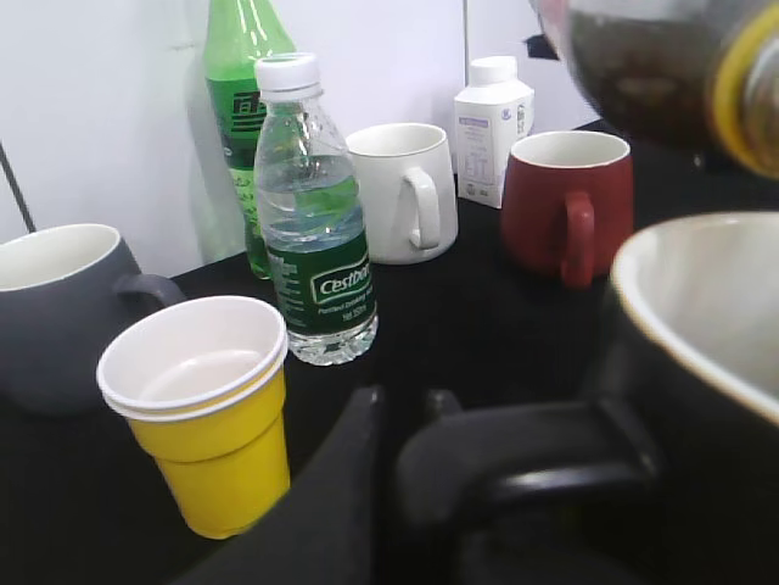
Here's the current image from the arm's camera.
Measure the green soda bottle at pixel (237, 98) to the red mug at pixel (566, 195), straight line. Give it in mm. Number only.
213

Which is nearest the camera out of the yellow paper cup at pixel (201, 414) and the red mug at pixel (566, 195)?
yellow paper cup

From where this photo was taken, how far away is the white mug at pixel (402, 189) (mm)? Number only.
426

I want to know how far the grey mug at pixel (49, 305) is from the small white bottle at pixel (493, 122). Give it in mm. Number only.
360

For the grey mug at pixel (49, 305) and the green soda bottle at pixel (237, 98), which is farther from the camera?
green soda bottle

